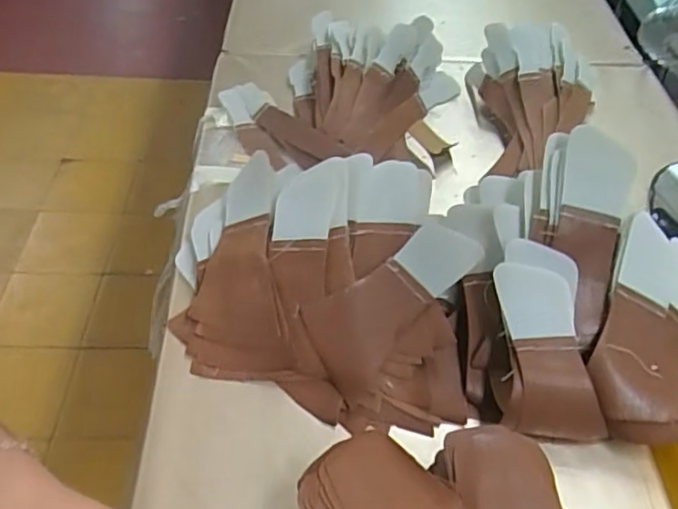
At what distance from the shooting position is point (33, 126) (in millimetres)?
1705

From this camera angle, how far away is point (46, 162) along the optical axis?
166.1cm

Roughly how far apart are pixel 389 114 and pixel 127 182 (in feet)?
3.966

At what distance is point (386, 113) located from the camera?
0.635m

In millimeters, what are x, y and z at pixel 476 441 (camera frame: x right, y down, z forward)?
(80, 108, 354)

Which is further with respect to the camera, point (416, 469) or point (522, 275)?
point (522, 275)

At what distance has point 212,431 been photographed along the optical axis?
0.427 m

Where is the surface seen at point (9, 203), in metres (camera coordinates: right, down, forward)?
(-0.808, -0.124, 1.567)

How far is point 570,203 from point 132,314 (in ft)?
3.658

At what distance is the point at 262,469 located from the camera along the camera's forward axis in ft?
1.335

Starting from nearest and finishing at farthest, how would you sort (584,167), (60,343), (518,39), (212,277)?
(584,167) → (212,277) → (518,39) → (60,343)

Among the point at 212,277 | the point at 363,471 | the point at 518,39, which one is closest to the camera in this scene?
the point at 363,471

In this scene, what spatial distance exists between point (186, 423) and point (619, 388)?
294 mm

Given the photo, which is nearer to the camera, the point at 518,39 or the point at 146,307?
the point at 518,39

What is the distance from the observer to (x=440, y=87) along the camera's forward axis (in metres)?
0.691

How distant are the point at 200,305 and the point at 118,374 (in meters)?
0.923

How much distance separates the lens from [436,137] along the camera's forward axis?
628mm

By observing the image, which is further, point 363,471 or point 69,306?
point 69,306

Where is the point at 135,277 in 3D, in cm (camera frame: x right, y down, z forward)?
(-45.9, 5.3, 142.5)

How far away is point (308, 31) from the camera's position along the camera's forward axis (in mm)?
736

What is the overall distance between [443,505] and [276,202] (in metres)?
0.258

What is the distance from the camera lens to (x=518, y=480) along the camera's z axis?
347 millimetres

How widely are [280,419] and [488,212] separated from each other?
0.706 ft
